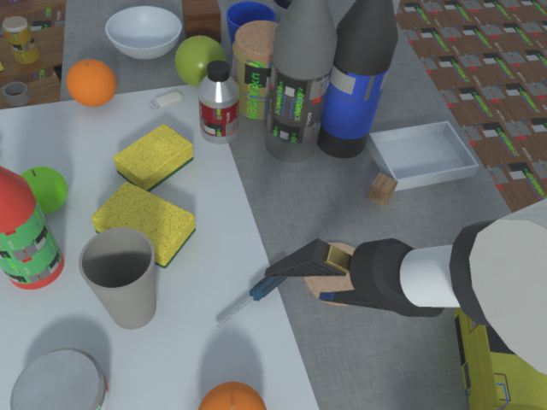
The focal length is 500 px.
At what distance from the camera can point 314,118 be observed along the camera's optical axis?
66.9 cm

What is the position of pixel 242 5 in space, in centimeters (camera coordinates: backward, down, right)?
(-83.4, -33.1, -5.2)

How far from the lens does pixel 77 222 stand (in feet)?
2.083

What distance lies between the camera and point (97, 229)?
61.6 cm

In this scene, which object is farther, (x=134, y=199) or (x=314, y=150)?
(x=314, y=150)

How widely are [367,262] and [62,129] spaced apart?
0.545 metres

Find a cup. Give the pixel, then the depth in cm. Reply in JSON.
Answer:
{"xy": [120, 268], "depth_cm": 54.5}

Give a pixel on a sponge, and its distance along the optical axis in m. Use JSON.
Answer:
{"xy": [154, 158], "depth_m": 0.665}

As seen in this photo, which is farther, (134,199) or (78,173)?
(78,173)

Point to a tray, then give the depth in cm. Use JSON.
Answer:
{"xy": [421, 155], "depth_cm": 75.1}

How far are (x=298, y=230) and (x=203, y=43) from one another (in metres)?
0.325

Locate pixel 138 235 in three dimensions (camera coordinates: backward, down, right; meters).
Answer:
(-0.502, 0.030, -0.134)

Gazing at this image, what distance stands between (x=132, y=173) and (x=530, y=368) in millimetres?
502

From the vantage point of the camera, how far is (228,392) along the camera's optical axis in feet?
1.524

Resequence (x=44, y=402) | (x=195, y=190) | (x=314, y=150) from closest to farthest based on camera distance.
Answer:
(x=44, y=402)
(x=195, y=190)
(x=314, y=150)

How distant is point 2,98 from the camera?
2.072 metres

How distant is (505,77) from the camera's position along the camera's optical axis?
2424 millimetres

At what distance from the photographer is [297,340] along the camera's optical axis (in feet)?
1.850

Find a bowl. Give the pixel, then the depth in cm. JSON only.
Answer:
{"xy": [144, 32], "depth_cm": 87.7}

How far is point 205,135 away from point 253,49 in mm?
140

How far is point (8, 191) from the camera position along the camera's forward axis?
0.470 metres
